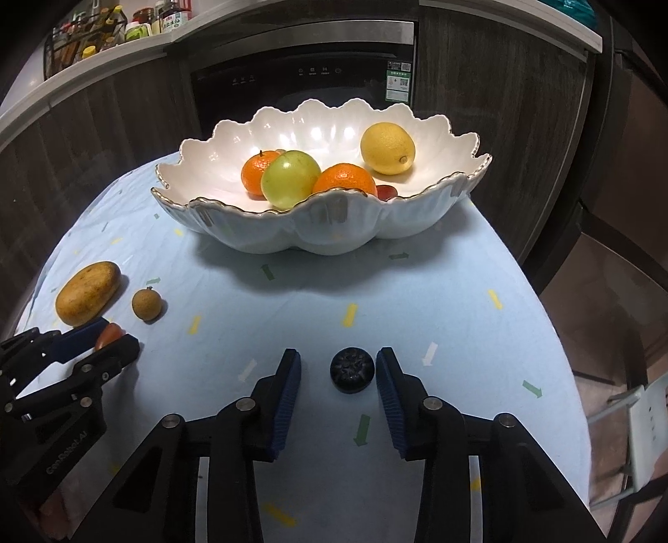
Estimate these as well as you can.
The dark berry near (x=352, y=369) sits 11.3 cm from the camera.
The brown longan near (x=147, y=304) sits 13.6 cm from the camera.
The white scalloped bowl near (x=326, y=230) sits 11.7 cm from the camera.
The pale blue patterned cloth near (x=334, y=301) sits 15.2 cm from the camera.
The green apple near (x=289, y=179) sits 17.1 cm from the camera.
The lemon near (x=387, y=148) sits 20.8 cm from the camera.
